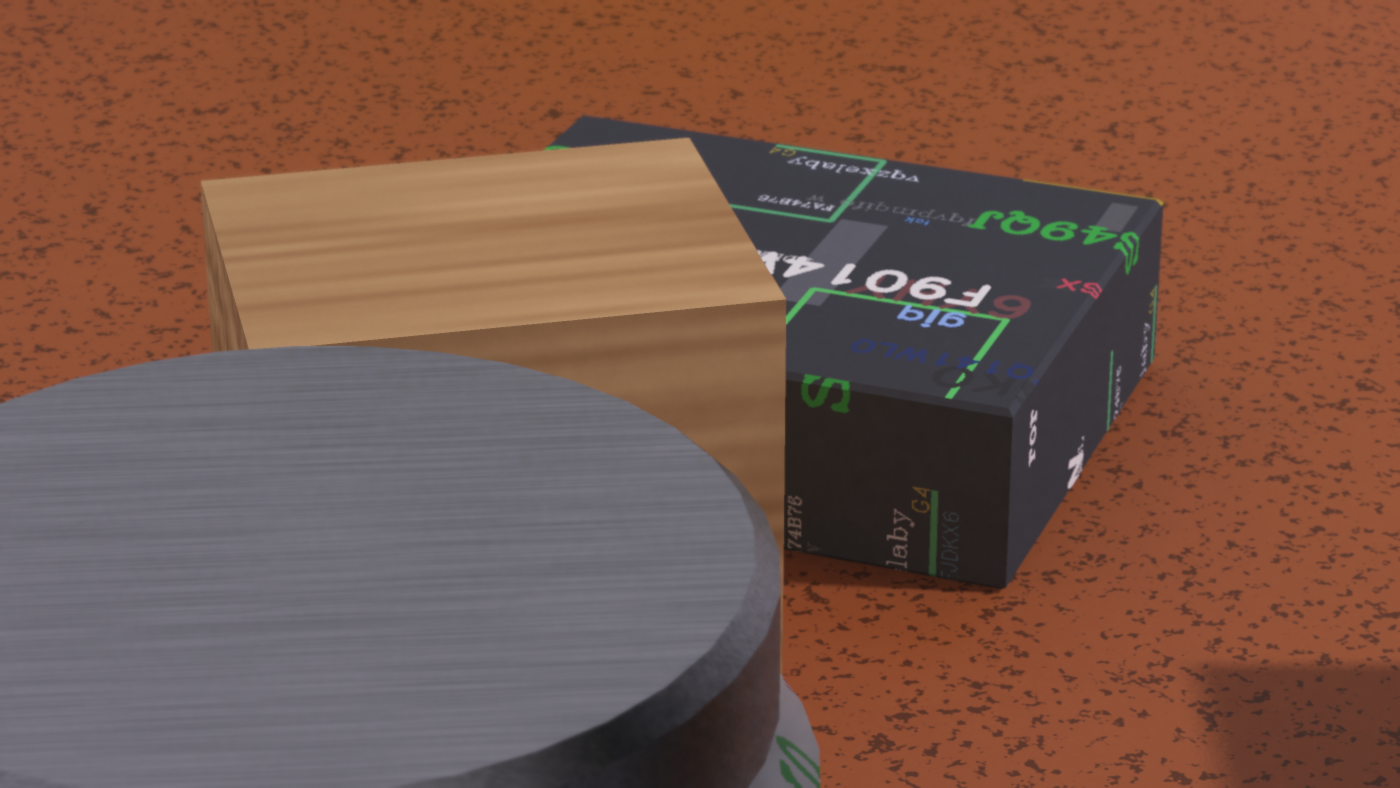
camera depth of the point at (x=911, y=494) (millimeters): 474
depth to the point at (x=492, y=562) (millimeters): 285
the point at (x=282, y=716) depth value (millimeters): 265
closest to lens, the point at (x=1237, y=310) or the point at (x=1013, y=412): point at (x=1013, y=412)
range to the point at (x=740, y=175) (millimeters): 531
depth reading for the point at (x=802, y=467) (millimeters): 479
